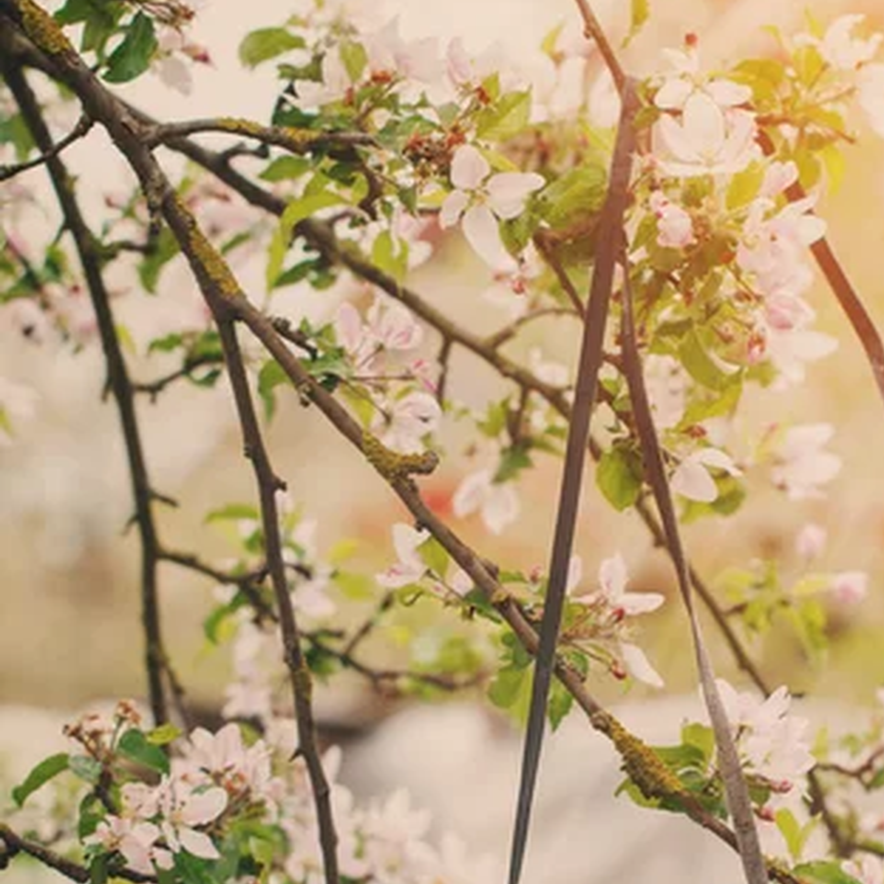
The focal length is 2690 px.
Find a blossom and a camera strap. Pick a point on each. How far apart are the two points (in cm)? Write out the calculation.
Blossom: pixel (616, 619), depth ~ 115.5 cm
Camera strap: pixel (667, 514), depth ~ 108.8 cm
Gap in the image plane ~ 4.6 cm
Depth gap = 115.5 - 108.8 = 6.7 cm
Total distance = sqrt(gap in the image plane**2 + depth gap**2) = sqrt(4.6**2 + 6.7**2) = 8.1 cm
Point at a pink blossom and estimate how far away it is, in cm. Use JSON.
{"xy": [485, 202], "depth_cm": 112.7}
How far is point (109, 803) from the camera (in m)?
1.14
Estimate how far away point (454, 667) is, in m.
1.57
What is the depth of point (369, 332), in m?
1.21
